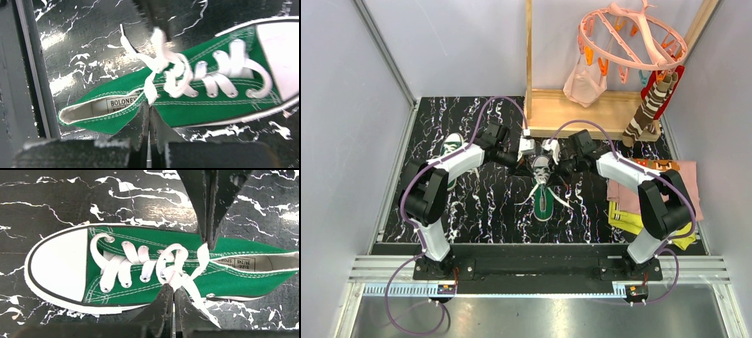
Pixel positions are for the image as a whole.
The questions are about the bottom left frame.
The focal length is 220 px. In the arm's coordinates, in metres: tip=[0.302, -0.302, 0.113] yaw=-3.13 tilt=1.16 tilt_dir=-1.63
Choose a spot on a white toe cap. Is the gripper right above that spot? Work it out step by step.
White toe cap: at (57, 261)
Going straight down, the gripper lands at: (162, 305)
Error right in the picture ~ -0.099 m
Error up in the picture ~ 0.031 m
Picture right, in the arm's axes = (cos(yaw), sin(yaw)) = (cos(-3.13), sin(-3.13)) = (-1.000, -0.012)
Picture up, in the arm's axes = (-sin(yaw), cos(yaw)) = (0.012, -1.000)
Move = error right * picture right + error up * picture up = -0.099 * (-1.000, -0.012) + 0.031 * (0.012, -1.000) = (0.099, -0.030) m
Target = tip + move = (0.302, -0.302) + (0.099, -0.030) = (0.401, -0.332) m
Distance to move = sqrt(0.099**2 + (-0.030)**2) = 0.103 m
Lined up (within 0.02 m)? 0.103 >= 0.02, so no
